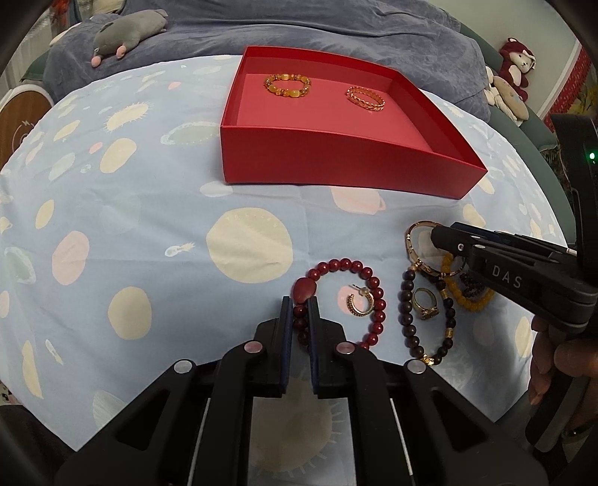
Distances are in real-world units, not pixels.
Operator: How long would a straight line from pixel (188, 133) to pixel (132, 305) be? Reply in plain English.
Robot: roughly 15.9 centimeters
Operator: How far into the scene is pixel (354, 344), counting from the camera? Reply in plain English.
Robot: I'd say 7.8 centimeters.
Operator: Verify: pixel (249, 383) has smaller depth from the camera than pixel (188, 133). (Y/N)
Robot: Y
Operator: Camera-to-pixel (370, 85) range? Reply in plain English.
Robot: 29.8 centimeters or so.
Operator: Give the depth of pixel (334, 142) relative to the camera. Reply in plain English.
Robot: 13.6 centimeters or so.
